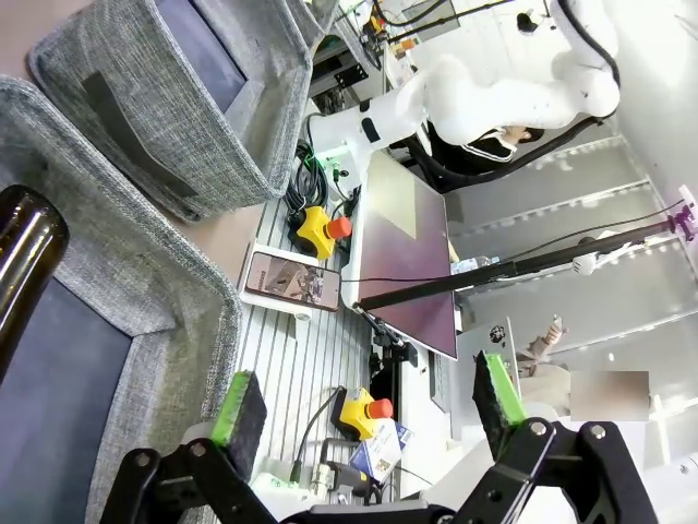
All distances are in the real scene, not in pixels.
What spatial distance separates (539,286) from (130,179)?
308.1cm

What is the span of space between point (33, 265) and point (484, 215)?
11.701 ft

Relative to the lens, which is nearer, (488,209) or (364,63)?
(364,63)

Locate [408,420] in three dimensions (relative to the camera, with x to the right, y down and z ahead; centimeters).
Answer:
(12.5, 32.1, 78.1)

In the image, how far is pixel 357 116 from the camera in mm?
831

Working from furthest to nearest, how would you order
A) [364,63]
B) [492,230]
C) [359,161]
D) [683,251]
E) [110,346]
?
1. [492,230]
2. [683,251]
3. [364,63]
4. [359,161]
5. [110,346]

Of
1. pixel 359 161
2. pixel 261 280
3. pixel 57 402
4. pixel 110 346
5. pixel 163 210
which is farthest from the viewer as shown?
pixel 359 161

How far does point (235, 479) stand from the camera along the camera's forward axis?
80 millimetres

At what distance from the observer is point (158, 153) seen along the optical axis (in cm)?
25.2

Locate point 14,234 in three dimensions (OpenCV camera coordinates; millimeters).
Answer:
(-166, -17, 146)

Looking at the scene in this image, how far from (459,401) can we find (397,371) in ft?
1.079

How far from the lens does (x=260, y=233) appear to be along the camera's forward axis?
67.3 centimetres

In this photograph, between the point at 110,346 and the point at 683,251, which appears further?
the point at 683,251

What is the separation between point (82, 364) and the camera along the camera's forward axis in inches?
8.38

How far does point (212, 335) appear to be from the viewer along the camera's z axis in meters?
0.255

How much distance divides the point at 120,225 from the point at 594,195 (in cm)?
353.8

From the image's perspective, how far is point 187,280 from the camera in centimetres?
25.7

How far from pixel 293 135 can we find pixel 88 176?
0.752 ft

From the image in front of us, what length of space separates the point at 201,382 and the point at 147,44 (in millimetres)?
217

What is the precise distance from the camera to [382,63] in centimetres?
179.9

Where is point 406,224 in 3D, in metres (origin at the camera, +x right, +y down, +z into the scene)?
(0.162, -0.123, 1.104)

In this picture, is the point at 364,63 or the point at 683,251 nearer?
the point at 364,63

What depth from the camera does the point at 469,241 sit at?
3.367 m
